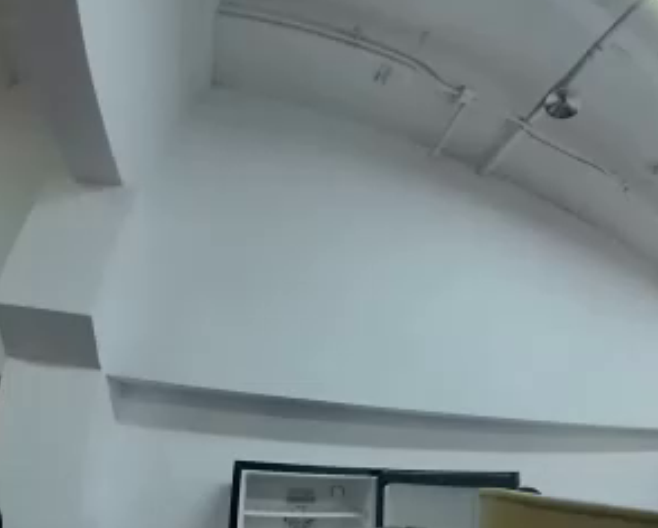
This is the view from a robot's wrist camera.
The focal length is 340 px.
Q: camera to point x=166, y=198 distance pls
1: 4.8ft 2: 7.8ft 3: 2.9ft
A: 1
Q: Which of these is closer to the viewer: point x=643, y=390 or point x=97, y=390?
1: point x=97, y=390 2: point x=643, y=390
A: 1
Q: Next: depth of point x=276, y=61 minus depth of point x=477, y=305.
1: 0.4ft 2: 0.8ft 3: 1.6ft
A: 2
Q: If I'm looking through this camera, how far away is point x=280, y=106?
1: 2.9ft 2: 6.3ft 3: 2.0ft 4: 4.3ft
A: 2
